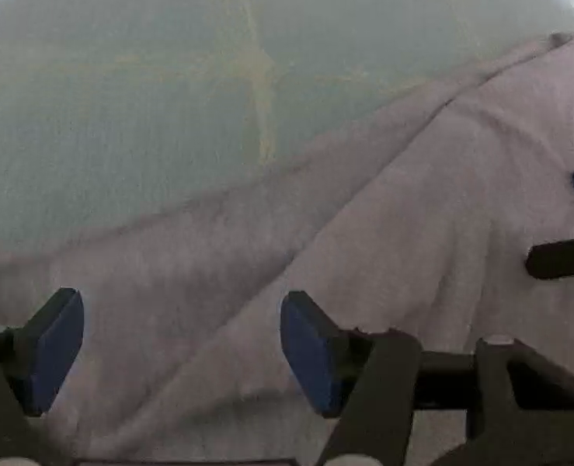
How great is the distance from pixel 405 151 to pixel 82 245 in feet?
0.514

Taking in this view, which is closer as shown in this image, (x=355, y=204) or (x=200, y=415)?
(x=200, y=415)

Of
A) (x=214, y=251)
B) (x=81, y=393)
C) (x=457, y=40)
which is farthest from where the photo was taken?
(x=457, y=40)

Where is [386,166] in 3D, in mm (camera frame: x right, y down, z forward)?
(47, -30, 268)

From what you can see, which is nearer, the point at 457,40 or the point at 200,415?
the point at 200,415

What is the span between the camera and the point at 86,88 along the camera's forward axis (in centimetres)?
24.5

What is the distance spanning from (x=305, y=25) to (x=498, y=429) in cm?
27.7

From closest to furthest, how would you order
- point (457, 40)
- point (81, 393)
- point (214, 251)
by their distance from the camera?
point (81, 393) < point (214, 251) < point (457, 40)

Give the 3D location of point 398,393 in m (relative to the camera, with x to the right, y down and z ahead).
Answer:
(0.018, 0.026, 0.090)

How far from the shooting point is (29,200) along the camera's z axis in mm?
212

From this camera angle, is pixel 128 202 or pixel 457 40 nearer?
pixel 128 202

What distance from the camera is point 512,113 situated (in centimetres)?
31.4

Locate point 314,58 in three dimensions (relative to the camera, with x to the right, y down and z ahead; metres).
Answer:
(0.016, -0.093, 0.301)

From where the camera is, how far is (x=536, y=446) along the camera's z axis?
2.90 inches

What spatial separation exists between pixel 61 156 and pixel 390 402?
0.185m

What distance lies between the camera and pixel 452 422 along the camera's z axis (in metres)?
0.198

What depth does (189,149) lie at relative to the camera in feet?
0.811

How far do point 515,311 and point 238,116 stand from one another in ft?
0.513

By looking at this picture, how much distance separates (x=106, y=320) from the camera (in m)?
0.183

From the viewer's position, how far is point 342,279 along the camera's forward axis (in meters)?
0.212

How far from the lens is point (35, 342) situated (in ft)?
0.332

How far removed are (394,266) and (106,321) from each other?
11.1 cm

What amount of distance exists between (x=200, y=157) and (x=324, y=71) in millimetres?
93
